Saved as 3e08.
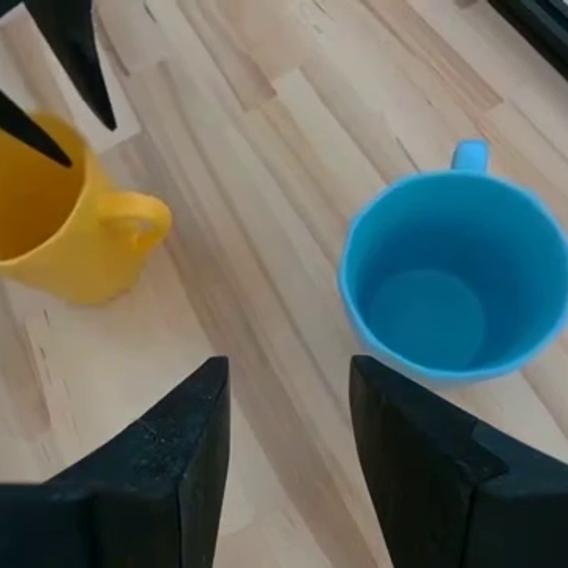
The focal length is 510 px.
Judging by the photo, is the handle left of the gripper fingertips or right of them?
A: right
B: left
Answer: B
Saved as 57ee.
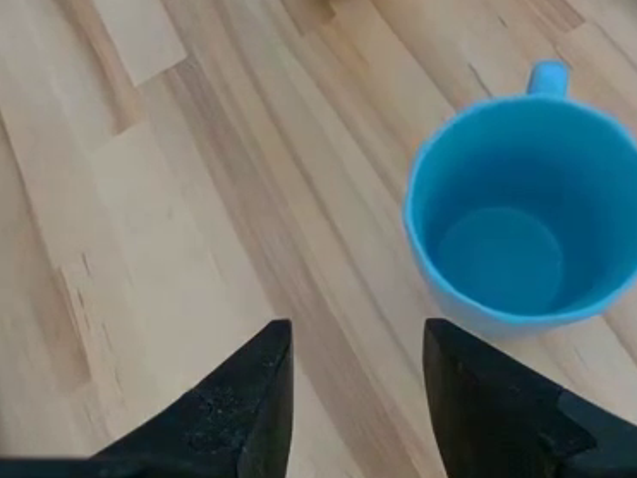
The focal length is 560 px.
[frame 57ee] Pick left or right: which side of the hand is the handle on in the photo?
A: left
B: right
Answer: B
